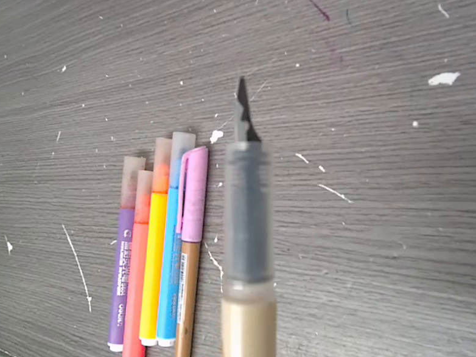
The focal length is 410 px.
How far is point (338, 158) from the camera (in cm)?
21.9
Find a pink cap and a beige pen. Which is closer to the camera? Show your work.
Pink cap: pixel (194, 165), depth ~ 26.3 cm
Beige pen: pixel (251, 301), depth ~ 8.0 cm
Depths: 8.0 < 26.3
Closer to the camera: beige pen
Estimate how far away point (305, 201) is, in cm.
22.9
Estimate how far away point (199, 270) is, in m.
0.273
